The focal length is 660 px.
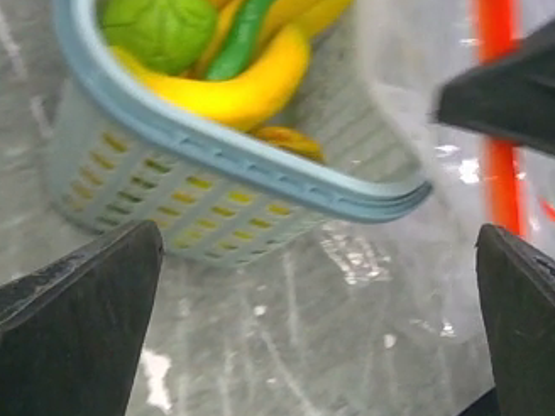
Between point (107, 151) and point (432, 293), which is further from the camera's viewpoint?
point (432, 293)

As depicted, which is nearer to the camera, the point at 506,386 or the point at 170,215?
the point at 506,386

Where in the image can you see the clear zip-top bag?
(420,2)

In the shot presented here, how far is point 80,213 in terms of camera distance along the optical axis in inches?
15.75

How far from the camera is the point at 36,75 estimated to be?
443 millimetres

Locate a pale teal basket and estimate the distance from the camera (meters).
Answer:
(234, 213), 0.351 meters

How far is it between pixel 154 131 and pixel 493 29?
0.135m

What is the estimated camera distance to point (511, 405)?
0.119 metres

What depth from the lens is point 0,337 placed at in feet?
0.308

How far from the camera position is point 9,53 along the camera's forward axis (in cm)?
44.0

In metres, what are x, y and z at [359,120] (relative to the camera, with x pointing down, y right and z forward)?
(-0.056, 0.053, 0.420)

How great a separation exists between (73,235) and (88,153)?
0.319 feet

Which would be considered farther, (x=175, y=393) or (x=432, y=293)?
(x=432, y=293)

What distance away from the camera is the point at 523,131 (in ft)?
0.742

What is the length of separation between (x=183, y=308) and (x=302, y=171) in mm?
176

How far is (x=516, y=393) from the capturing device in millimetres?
117

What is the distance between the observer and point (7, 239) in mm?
395

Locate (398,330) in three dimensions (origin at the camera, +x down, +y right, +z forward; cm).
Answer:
(9.2, 9.2, 50.0)

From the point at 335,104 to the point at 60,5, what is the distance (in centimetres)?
23.1
